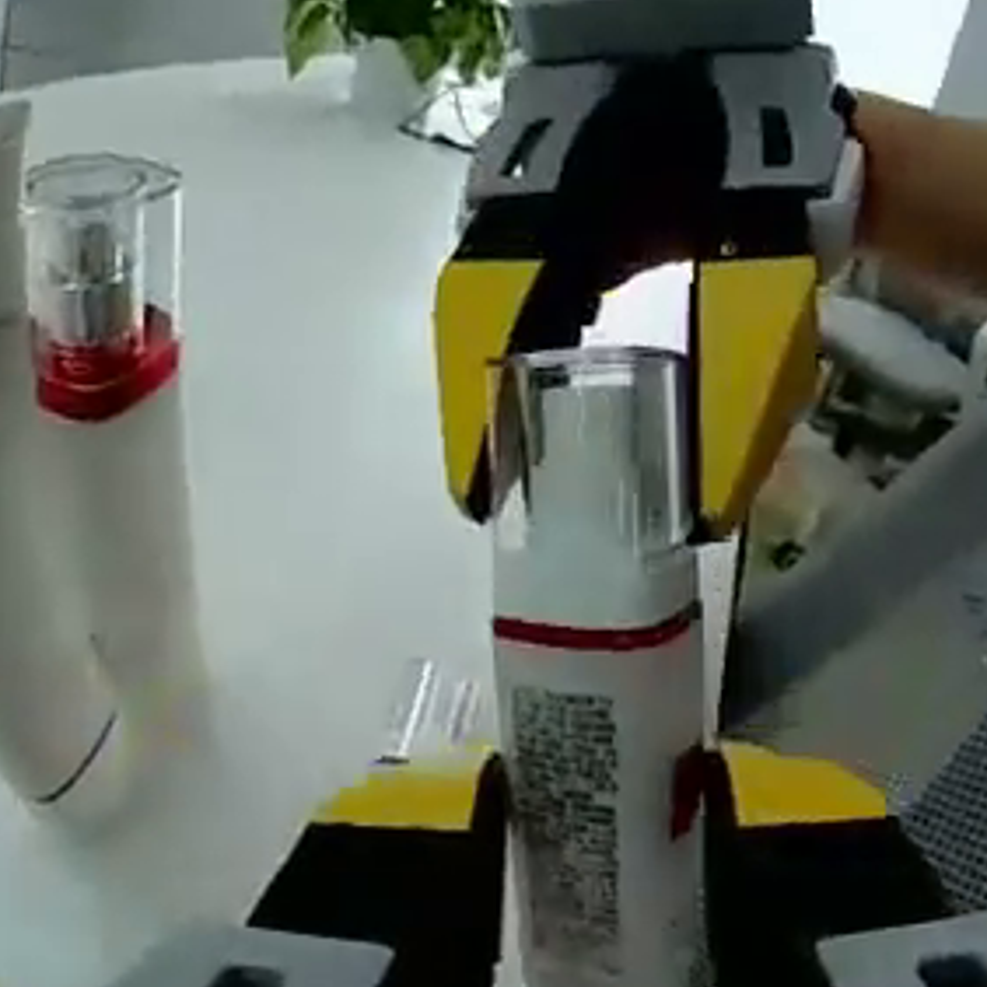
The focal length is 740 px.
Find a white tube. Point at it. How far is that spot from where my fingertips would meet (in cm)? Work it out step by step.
Where the fingertips would meet: at (569, 697), depth: about 12.4 cm
White tube: at (600, 631), depth: about 9.7 cm
Ahead = object depth - fingertip depth = 9.7 - 12.4 = -2.7 cm
Right of the fingertips: about 0.5 cm
Down from the fingertips: about -2.1 cm
Total distance = sqrt(ahead^2 + right^2 + down^2) = sqrt((-2.7)^2 + 0.5^2 + (-2.1)^2) = 3.5 cm
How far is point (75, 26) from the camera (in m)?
2.308
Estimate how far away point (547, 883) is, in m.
0.099
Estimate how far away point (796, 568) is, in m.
0.313
